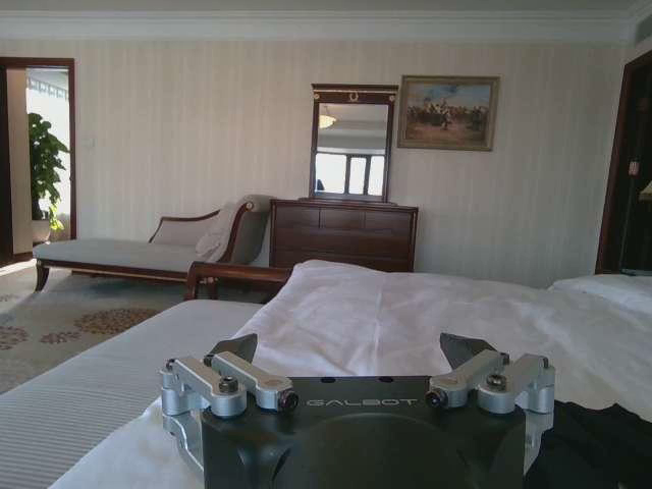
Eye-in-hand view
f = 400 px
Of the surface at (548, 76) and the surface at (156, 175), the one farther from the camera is the surface at (156, 175).
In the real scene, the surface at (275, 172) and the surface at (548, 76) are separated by two hundred thirty-nine centimetres, point to point.
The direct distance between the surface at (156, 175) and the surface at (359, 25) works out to two hundred twenty-four centimetres.
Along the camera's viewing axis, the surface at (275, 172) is three hundred fifty-nine centimetres out.
